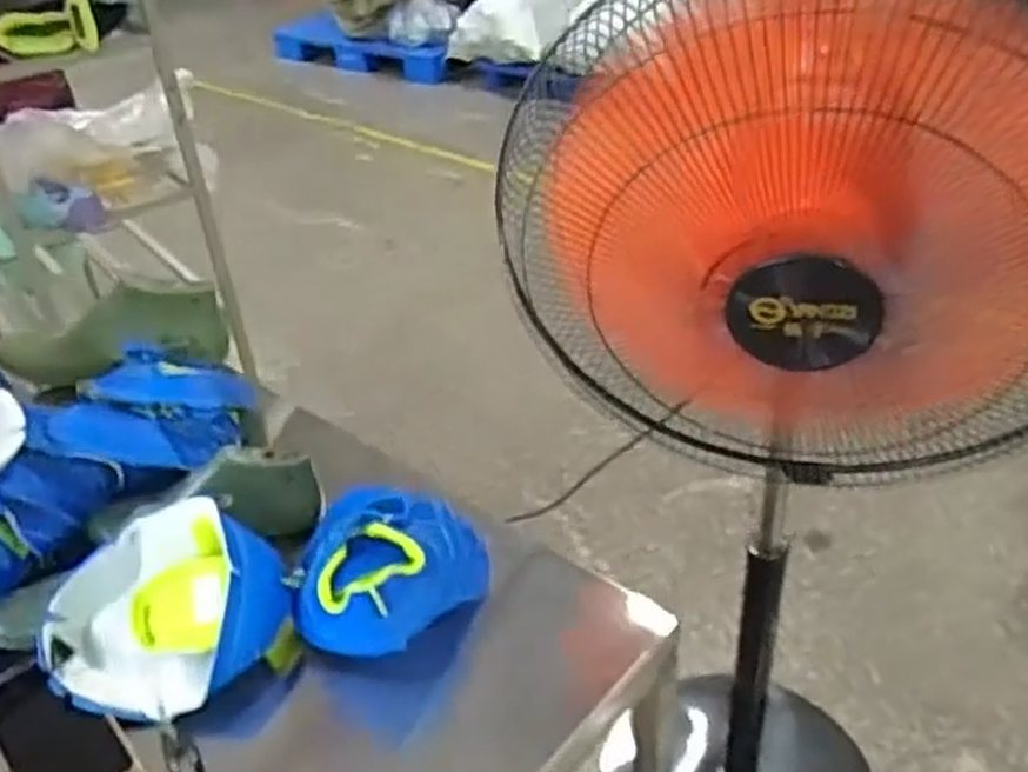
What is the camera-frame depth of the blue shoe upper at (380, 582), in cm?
76.7
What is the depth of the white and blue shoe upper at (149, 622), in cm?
74.6
